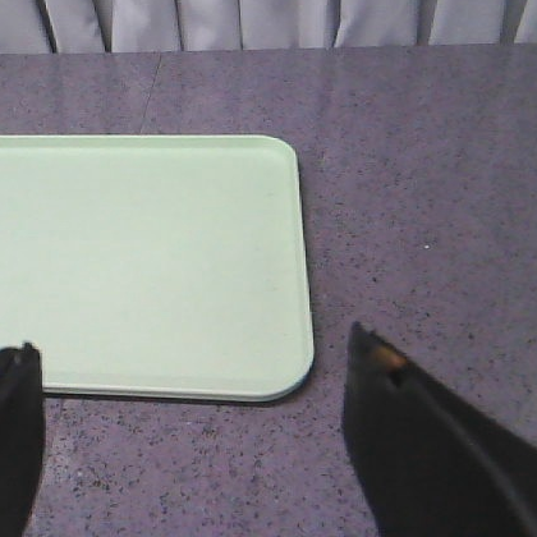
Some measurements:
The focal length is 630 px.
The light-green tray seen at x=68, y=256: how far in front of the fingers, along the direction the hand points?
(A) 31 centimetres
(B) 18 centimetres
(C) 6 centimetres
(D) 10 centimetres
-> (A) 31 centimetres
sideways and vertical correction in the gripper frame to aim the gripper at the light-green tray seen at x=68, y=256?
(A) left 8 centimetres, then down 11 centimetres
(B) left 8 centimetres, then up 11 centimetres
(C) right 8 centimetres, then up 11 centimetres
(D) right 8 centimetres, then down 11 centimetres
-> (A) left 8 centimetres, then down 11 centimetres
